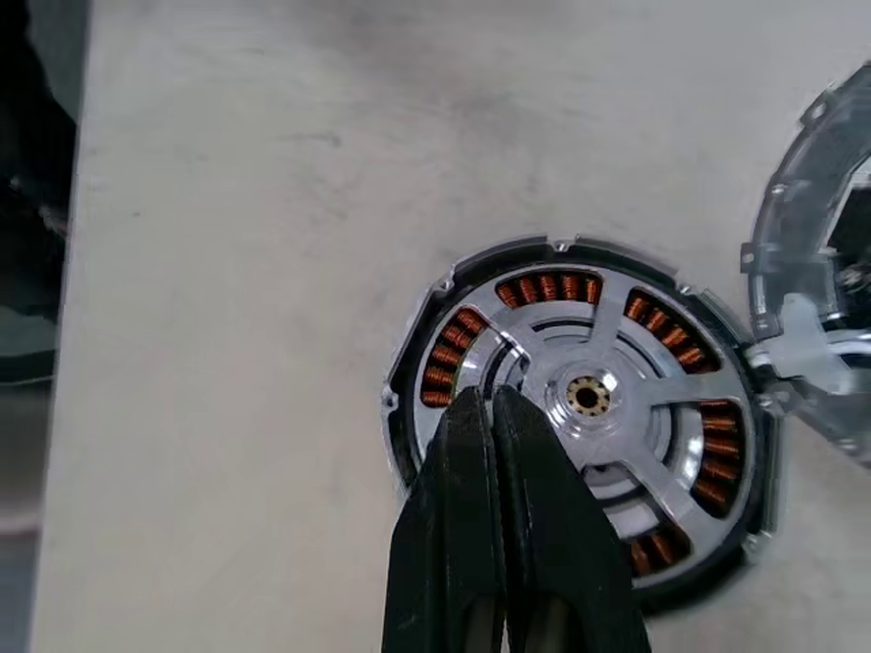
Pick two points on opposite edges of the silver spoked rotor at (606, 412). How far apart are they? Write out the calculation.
Real size ≈ 7.3 cm
Opposite edges: (441, 317), (748, 495)
Size in the image = √((748 − 441)² + (495 − 317)²) = 355 px
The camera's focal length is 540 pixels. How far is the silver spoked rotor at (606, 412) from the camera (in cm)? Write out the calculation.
Distance from the camera = focal length × real size / size in the image = 540 × 7.3 / 355 = 11.1 cm
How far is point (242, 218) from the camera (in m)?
0.150
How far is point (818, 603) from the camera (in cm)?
11.2
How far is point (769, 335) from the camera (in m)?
0.115
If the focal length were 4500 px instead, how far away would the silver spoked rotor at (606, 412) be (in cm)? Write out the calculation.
Distance from the camera = focal length × real size / size in the image = 4500 × 7.3 / 355 = 92.5 cm
